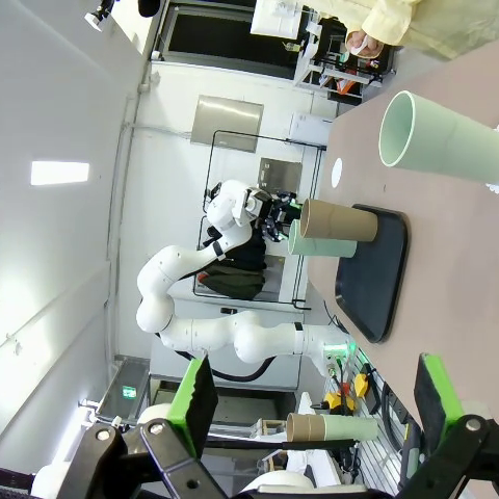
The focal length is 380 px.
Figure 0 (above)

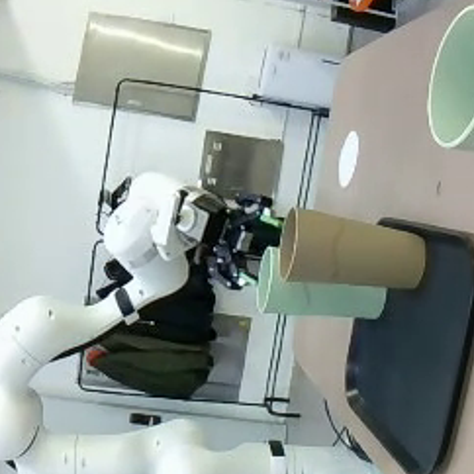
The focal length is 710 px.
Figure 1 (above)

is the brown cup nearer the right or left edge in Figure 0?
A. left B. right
B. right
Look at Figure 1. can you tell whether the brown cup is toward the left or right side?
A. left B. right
B. right
